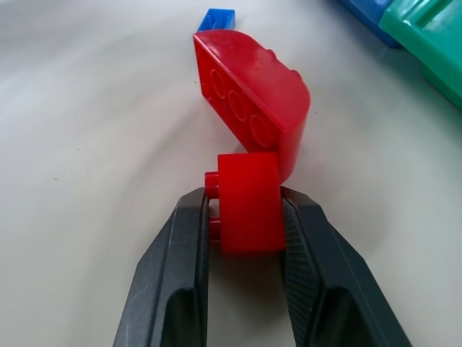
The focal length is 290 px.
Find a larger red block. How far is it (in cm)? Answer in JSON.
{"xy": [252, 90], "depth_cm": 9.6}
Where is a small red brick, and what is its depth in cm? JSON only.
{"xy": [247, 201], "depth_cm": 8.3}
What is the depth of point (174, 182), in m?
0.118
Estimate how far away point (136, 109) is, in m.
0.137
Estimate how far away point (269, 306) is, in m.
0.090
